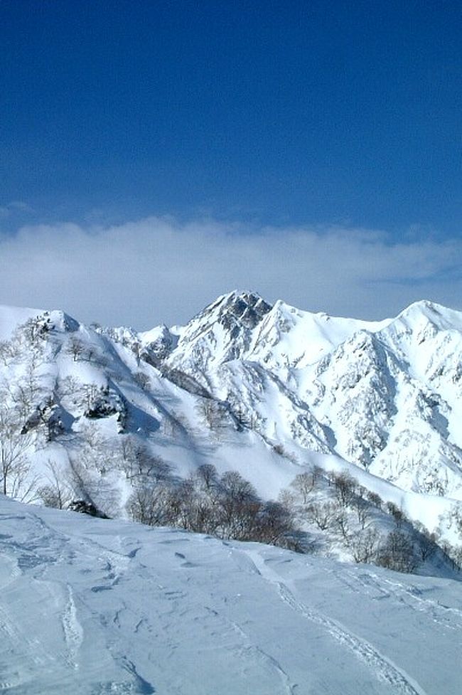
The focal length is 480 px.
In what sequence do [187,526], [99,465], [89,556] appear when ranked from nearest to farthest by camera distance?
[89,556] < [187,526] < [99,465]

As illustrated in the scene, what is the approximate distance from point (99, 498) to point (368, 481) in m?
42.2

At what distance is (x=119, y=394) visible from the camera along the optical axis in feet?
218

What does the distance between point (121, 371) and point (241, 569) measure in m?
67.3

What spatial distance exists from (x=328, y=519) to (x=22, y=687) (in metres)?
49.8

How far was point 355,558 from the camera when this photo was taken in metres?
41.2

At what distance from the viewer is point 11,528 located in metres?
12.3

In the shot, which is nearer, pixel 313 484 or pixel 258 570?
pixel 258 570

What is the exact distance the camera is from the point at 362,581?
11.2 metres

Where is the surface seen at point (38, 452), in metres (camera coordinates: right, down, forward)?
(-21.44, 11.69, 52.84)

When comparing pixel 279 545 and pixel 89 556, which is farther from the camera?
pixel 279 545

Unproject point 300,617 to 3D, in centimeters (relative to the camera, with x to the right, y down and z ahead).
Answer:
(127, 493, 871)

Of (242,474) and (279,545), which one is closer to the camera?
(279,545)

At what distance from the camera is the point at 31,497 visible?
42.3 meters

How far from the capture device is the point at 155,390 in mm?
78562

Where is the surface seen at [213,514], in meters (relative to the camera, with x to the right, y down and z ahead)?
(-1.57, 15.04, 42.81)

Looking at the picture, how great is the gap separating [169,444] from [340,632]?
56176mm

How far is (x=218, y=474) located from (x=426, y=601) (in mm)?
50747

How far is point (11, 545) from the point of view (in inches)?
423

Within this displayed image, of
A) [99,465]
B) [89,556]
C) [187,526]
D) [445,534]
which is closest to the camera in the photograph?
[89,556]

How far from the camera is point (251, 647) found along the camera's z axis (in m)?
7.30

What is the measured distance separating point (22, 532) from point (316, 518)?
4453 centimetres

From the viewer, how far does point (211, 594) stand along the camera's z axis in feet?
31.0
